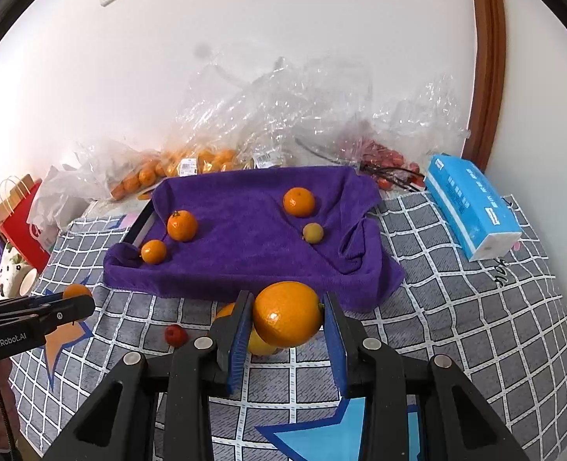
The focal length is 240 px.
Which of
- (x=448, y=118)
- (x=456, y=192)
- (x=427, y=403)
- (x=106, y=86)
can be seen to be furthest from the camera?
(x=106, y=86)

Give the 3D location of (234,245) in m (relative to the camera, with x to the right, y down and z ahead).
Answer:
(-0.063, 0.019, 0.302)

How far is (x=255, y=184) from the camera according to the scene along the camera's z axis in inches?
14.80

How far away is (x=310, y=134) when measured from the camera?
344mm

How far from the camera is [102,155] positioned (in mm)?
346

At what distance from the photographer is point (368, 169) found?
368 mm

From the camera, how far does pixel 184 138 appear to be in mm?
422

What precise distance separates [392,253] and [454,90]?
0.44 meters

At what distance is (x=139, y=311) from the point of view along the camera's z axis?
24.4 cm

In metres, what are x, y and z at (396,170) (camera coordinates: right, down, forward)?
(0.186, -0.100, 0.359)

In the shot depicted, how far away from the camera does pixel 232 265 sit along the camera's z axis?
0.28m

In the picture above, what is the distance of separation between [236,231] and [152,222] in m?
0.15

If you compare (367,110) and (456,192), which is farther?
(367,110)

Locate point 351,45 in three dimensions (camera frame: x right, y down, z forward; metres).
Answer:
(0.128, -0.356, 0.349)

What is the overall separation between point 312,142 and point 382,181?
12.8 cm

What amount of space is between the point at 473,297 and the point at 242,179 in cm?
36.1

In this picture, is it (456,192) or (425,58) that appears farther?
(425,58)

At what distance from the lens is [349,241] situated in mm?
266

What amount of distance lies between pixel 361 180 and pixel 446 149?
0.27 meters

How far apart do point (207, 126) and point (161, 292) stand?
313 mm

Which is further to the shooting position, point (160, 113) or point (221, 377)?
point (160, 113)

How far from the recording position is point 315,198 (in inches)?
13.62

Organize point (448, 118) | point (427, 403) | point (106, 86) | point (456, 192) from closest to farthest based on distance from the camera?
1. point (427, 403)
2. point (456, 192)
3. point (448, 118)
4. point (106, 86)
